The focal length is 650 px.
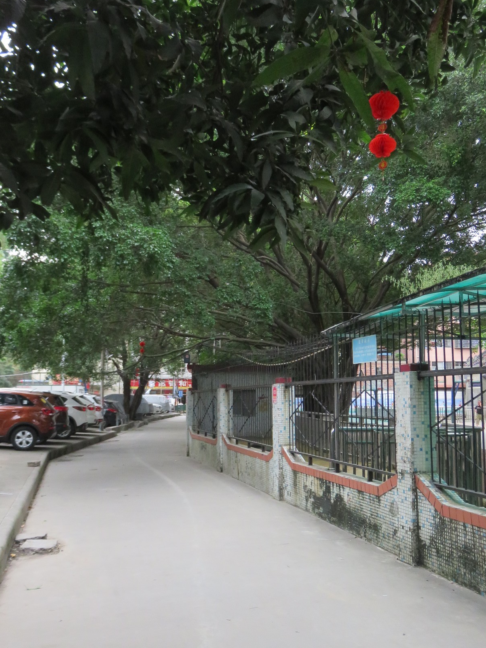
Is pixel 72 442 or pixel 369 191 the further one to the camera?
pixel 72 442

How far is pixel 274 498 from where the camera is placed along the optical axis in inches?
415

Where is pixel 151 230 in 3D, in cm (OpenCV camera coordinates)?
(-177, -182, 1268)

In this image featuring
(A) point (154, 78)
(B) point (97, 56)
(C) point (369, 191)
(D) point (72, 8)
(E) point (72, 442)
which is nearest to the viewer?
(B) point (97, 56)

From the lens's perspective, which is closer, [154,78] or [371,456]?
[154,78]

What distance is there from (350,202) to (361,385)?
26.8 ft

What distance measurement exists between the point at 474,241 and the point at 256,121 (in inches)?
419

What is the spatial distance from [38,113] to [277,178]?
138cm

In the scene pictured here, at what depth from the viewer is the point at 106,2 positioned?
10.8 ft

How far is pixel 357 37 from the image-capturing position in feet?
8.48

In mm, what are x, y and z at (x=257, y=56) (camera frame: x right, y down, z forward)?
(116, -2088, 5130)

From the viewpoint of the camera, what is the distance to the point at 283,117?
3.82 meters

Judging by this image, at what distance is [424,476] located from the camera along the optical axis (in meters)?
6.14

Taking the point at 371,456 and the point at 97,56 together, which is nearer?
the point at 97,56

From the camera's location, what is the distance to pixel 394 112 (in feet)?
9.80

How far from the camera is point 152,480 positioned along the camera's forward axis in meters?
13.6

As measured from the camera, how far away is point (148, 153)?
360 centimetres

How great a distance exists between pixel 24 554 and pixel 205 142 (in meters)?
5.20

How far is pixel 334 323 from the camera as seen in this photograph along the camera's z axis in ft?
60.1

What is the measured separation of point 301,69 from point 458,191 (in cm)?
1034

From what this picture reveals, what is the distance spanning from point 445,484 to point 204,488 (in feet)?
23.2

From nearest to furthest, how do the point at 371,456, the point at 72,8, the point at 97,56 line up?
the point at 97,56 → the point at 72,8 → the point at 371,456

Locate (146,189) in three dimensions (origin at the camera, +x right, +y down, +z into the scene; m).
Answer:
(-0.65, -0.90, 4.41)
